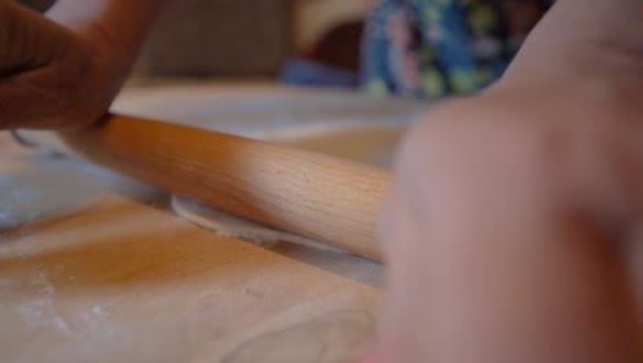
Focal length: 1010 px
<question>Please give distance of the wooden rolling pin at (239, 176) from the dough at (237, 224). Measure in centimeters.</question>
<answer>about 3.7 centimeters</answer>
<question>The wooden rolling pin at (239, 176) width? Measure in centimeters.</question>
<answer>about 4.3 centimeters</answer>
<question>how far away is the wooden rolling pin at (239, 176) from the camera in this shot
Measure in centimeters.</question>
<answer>about 59.3 centimeters</answer>
